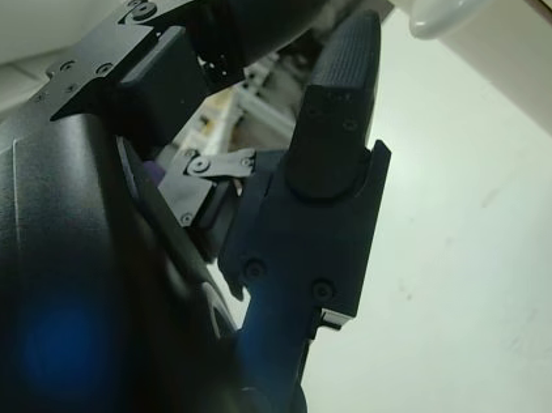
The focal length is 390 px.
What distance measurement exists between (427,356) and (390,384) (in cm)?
3.2

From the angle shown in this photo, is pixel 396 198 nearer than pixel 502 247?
No

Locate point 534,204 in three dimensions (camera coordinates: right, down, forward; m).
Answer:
(0.145, -0.001, 0.233)

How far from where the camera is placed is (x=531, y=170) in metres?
0.245

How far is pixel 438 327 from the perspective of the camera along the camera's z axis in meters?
0.245

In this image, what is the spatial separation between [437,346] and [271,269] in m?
0.199

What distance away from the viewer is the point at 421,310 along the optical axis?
26.0 centimetres

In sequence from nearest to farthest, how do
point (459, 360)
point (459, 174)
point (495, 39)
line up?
point (495, 39) → point (459, 360) → point (459, 174)

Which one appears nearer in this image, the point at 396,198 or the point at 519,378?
the point at 519,378

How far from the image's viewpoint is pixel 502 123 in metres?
0.282

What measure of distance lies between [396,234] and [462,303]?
8.3 centimetres

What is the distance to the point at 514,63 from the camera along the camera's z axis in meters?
0.170

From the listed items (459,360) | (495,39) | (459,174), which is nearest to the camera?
(495,39)

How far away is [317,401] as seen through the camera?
300mm

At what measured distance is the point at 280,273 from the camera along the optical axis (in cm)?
8.0

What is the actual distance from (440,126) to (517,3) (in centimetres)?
20.2

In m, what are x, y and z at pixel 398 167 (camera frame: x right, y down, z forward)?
(0.107, -0.034, 0.355)

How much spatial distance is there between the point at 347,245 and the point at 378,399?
216mm

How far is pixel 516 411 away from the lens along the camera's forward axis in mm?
191

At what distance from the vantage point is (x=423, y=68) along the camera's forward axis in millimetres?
400

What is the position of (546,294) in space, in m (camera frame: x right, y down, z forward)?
(0.135, 0.044, 0.206)
